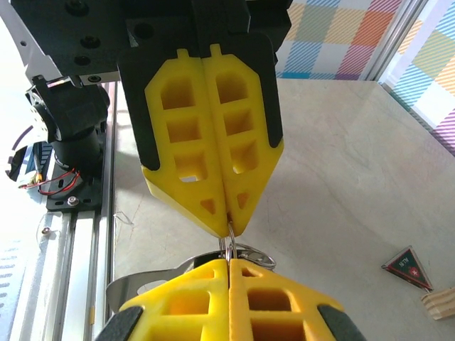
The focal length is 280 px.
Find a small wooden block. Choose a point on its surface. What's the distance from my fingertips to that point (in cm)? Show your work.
Where the fingertips would meet: pixel (228, 276), depth ~ 9.3 cm
Small wooden block: pixel (439, 303), depth ~ 36.3 cm
Forward = object depth - fingertip depth = 36.3 - 9.3 = 27.0 cm
Right of the fingertips ~ 28.1 cm
Down from the fingertips ~ 13.8 cm
Total distance = sqrt(forward**2 + right**2 + down**2) = sqrt(27.0**2 + 28.1**2 + 13.8**2) = 41.3 cm
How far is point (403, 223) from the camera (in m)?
0.463
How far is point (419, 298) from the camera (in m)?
0.378
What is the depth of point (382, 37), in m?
0.766
